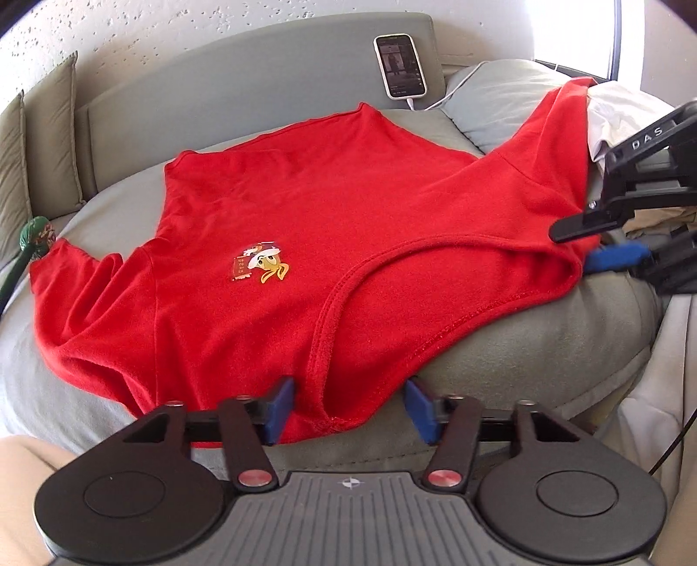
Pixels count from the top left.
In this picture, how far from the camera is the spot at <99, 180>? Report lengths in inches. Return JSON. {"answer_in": 23.4}
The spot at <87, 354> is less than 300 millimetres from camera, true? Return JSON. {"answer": true}
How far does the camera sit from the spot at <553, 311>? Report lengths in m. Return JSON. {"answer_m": 0.171}
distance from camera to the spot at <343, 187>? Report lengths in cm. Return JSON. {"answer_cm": 31.5}
